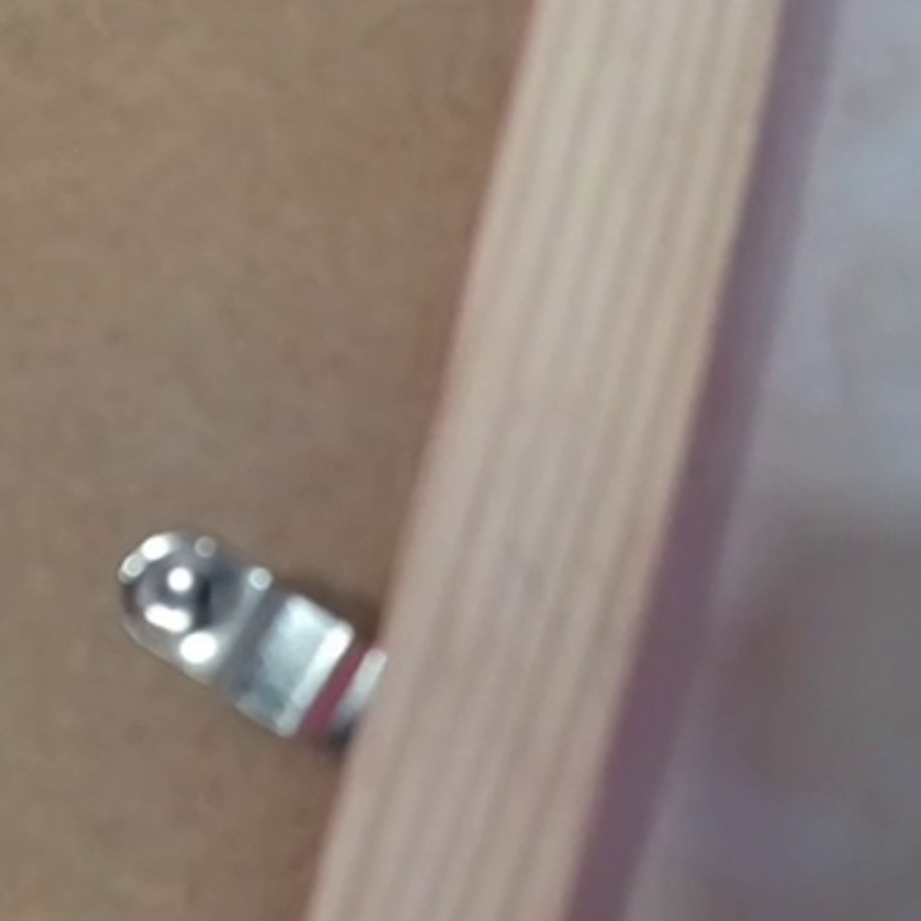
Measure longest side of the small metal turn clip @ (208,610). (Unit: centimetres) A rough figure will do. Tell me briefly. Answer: The real-world length of the small metal turn clip @ (208,610) comes to approximately 2 centimetres.
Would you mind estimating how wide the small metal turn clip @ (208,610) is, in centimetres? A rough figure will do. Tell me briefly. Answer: The true width of the small metal turn clip @ (208,610) is 1 centimetre.
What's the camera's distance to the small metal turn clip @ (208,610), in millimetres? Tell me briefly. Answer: The distance between the lens and the small metal turn clip @ (208,610) is 115 millimetres.
